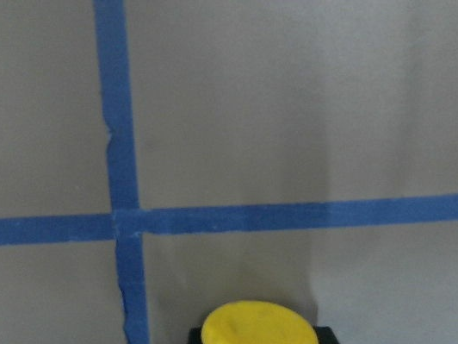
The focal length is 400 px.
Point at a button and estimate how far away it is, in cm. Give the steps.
Location: (260, 340)
Opposite edges: (202, 342), (318, 342)
Size in pixels = 318 − 202 = 116 px
Actual size ≈ 3.8 cm
Depth = focal length × actual size / size in pixels = 400 × 3.8 / 116 = 13.1 cm
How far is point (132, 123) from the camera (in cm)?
13.7
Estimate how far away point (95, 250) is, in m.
0.146
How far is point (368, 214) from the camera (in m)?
0.150
